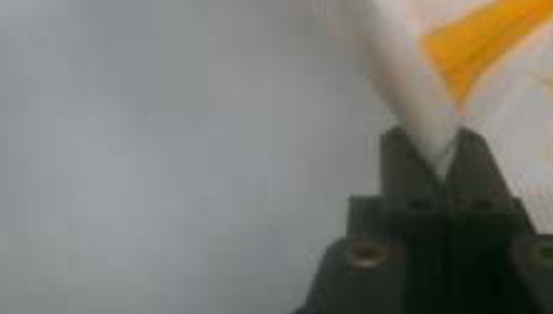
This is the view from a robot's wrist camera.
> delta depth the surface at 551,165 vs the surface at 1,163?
3.7 cm
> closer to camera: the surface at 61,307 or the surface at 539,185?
the surface at 61,307
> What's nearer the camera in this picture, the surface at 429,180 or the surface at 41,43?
the surface at 429,180
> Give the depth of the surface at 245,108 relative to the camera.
17.2 cm
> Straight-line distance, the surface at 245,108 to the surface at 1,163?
6.5 cm
